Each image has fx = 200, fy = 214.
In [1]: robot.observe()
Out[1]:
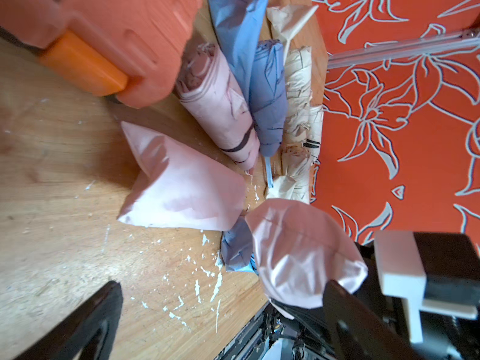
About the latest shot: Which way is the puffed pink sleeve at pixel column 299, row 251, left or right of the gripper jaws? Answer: Hmm, right.
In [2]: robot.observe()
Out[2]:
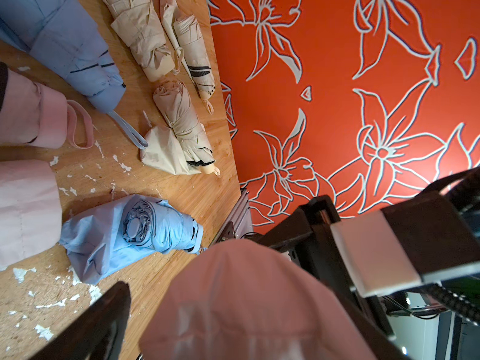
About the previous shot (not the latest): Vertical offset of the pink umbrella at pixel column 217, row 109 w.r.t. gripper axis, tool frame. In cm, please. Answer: About 5.2 centimetres up.
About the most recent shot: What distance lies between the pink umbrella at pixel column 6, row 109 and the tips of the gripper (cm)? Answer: Around 19.9 centimetres to the pink umbrella at pixel column 6, row 109.
